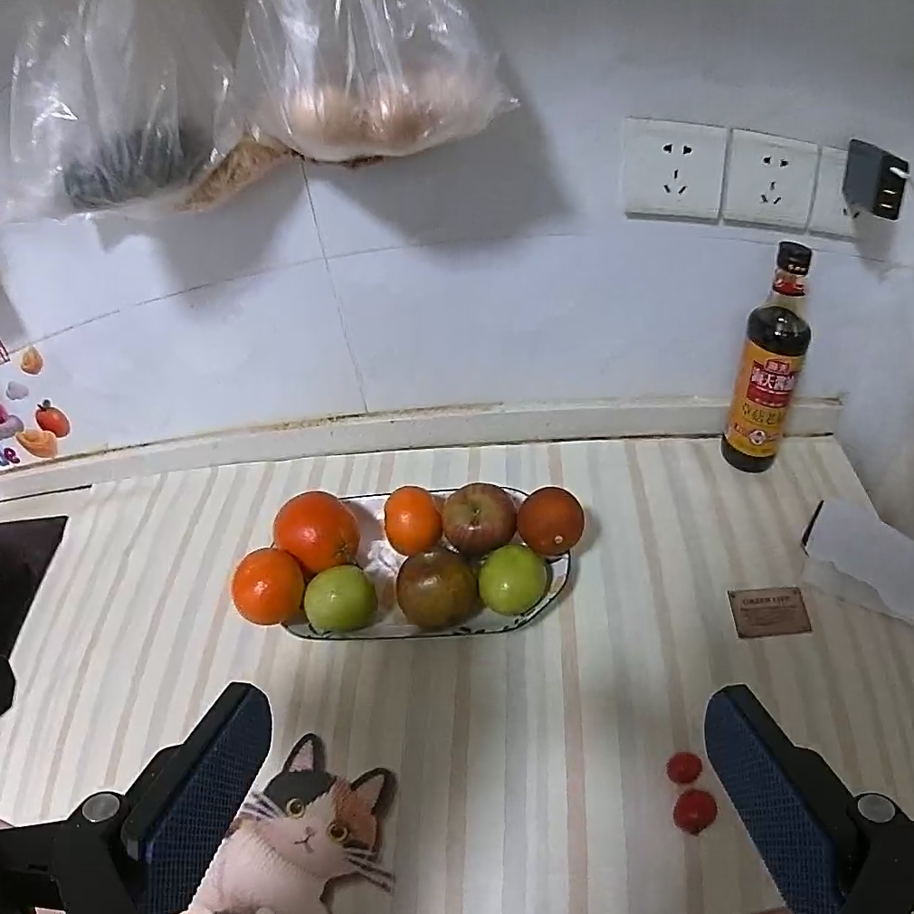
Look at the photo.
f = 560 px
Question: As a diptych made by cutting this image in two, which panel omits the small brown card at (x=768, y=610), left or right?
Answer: left

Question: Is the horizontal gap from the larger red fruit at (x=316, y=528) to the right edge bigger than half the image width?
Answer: yes

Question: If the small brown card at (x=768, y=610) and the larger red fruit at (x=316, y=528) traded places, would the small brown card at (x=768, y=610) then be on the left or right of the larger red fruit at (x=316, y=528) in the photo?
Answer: left

